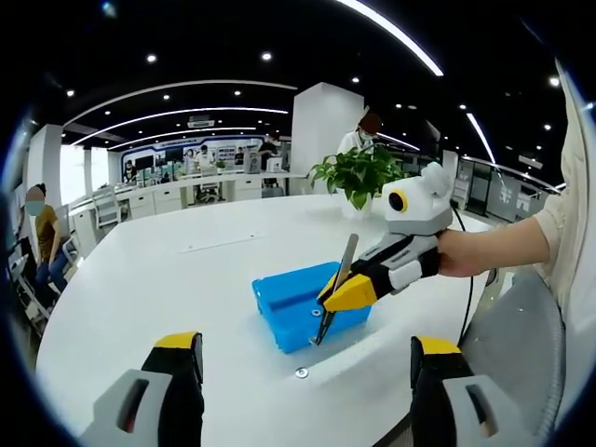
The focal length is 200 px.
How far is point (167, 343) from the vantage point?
0.231 feet

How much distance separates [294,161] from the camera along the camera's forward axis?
329.9 cm

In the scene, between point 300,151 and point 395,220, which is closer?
point 395,220

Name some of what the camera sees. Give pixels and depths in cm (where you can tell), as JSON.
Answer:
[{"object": "potted plant", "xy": [358, 177], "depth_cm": 66.4}, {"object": "white pillar", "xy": [320, 131], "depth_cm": 261.3}, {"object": "dark ceiling", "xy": [280, 37]}]

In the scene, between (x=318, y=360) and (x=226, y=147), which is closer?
(x=318, y=360)

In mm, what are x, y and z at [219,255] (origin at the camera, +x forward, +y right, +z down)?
(471, -231, 38)

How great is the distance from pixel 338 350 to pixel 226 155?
5587 mm

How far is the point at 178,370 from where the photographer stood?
0.06 meters

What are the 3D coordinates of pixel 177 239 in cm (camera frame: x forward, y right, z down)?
(54.4, -43.3, -0.4)

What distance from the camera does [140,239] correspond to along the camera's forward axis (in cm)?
52.1

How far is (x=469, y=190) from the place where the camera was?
4.12 metres

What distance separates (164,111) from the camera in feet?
9.34

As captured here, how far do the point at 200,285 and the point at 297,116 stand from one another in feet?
11.68

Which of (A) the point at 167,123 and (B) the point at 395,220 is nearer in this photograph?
(B) the point at 395,220

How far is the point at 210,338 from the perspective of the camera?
0.24 meters

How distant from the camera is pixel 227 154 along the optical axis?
4683 millimetres

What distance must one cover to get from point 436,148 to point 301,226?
1.82 metres

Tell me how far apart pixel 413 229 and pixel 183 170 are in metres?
5.23
